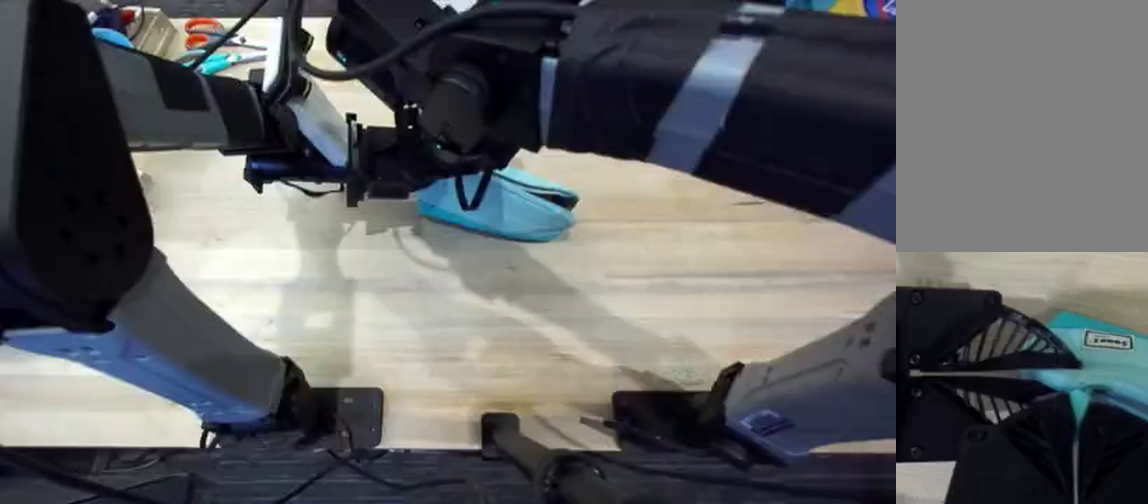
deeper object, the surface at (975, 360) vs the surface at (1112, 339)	the surface at (1112, 339)
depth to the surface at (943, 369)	20.3 cm
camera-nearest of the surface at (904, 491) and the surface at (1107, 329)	the surface at (1107, 329)
